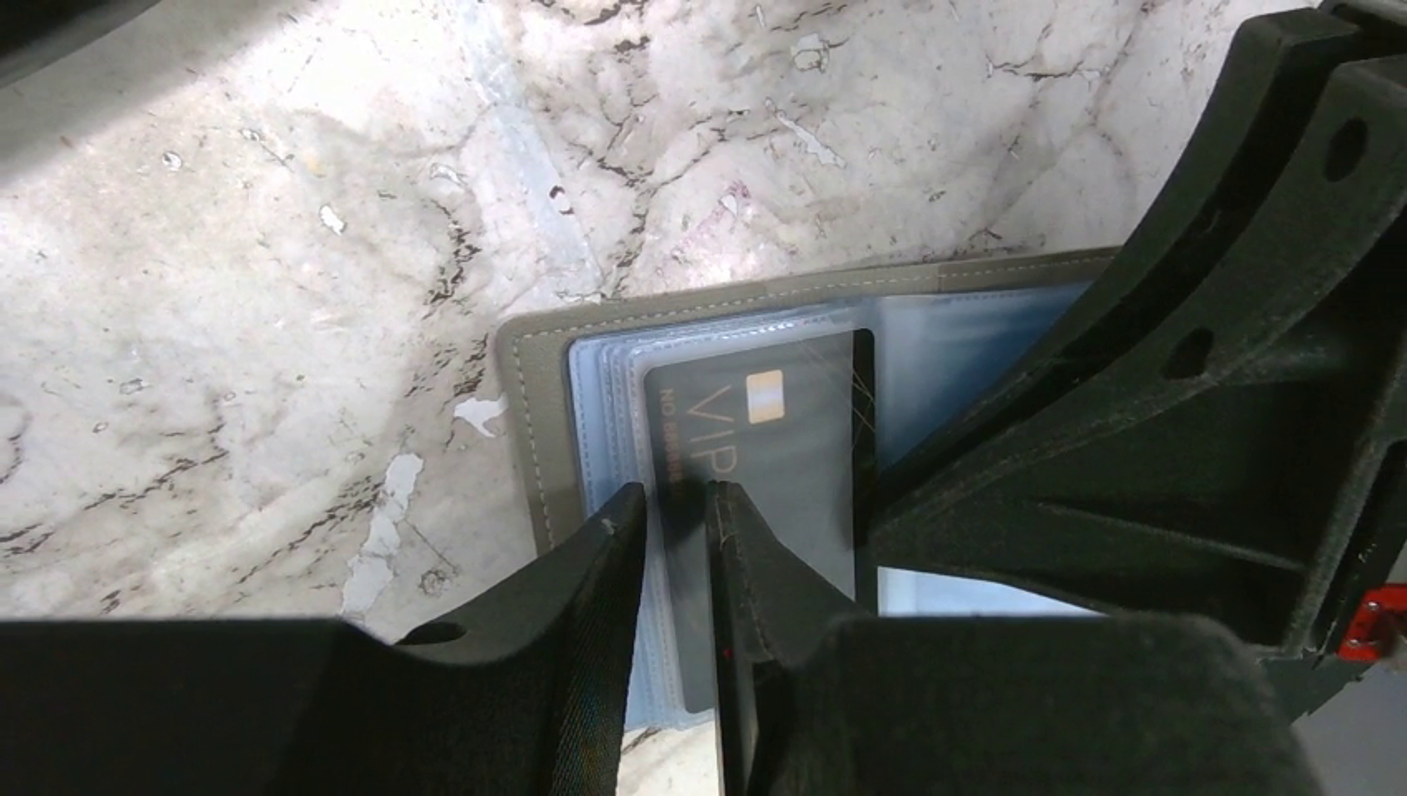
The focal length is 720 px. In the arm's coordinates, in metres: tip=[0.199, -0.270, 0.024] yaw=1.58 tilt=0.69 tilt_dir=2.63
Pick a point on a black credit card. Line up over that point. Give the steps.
Black credit card: pixel (764, 410)
Spot straight below the gripper: (665, 486)
Gap right in the picture ≈ 0.022 m
Gap up in the picture ≈ 0.015 m
Picture right, in the arm's axes = (cos(yaw), sin(yaw)) = (cos(1.58), sin(1.58)) = (-0.009, 1.000)
Picture up, in the arm's axes = (-sin(yaw), cos(yaw)) = (-1.000, -0.009)
Move = gap right × picture right + gap up × picture up = 0.022 × (-0.009, 1.000) + 0.015 × (-1.000, -0.009) = (-0.015, 0.022) m
Target = tip + move = (0.199, -0.270) + (-0.015, 0.022) = (0.184, -0.248) m
Length of the move = √((-0.015)² + 0.022²) = 0.027 m
Lined up to begin with (within 0.02 m)? 0.027 ≥ 0.02, so no
